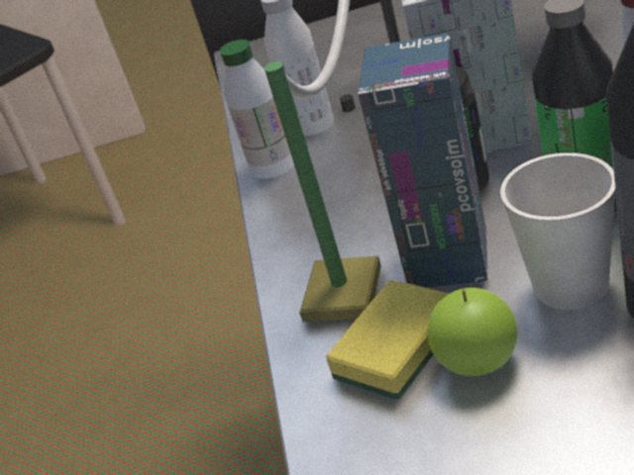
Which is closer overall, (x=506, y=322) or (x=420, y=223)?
(x=506, y=322)

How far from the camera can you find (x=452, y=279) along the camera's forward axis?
84.0 cm

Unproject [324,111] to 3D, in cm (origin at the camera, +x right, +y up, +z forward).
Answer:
(0.8, 13.6, 109.2)

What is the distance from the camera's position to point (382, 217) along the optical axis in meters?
0.946

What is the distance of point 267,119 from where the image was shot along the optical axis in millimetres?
1014

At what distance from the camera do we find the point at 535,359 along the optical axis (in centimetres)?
75.4

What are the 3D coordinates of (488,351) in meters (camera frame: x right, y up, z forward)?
(0.122, -0.081, 0.720)

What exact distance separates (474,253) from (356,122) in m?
0.321

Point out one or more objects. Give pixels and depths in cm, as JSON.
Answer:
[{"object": "bottle", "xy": [254, 112], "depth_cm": 100.5}]

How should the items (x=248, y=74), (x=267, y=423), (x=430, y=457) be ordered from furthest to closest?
(x=267, y=423) > (x=248, y=74) > (x=430, y=457)

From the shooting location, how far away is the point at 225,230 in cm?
222.2

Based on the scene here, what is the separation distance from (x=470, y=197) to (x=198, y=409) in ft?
3.624

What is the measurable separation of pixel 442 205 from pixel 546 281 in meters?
0.099

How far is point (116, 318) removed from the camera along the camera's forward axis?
2064 millimetres

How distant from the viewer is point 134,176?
251.2 cm

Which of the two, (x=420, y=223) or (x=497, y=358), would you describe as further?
(x=420, y=223)

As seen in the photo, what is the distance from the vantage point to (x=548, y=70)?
80.0cm

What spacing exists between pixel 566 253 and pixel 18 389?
145.9cm
